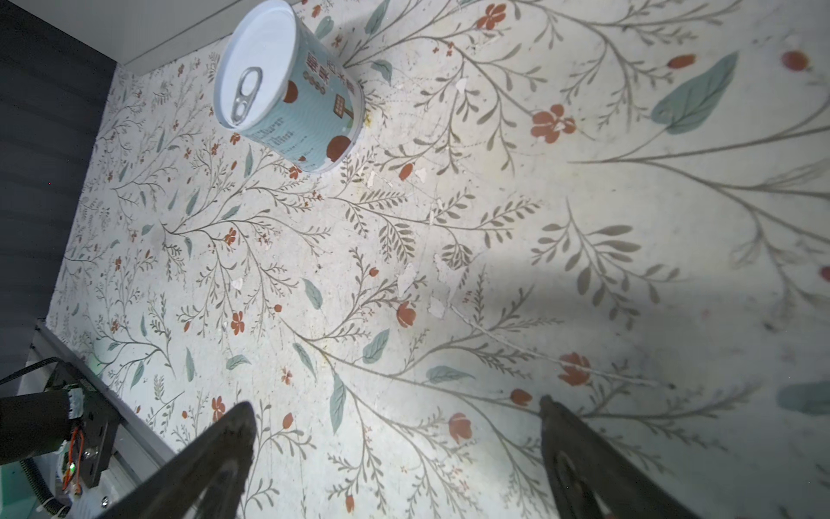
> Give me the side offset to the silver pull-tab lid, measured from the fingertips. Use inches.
left: 3.5 inches
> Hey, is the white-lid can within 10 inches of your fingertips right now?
yes
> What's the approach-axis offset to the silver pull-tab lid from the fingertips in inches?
5.1 inches
